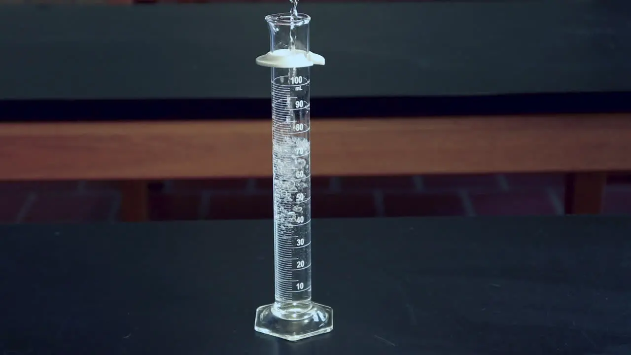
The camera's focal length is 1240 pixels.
Comparing the real dimensions of the glass graduated cylinder @ (x=292, y=182) and the hexagonal glass base @ (x=294, y=322), the bigger is the glass graduated cylinder.
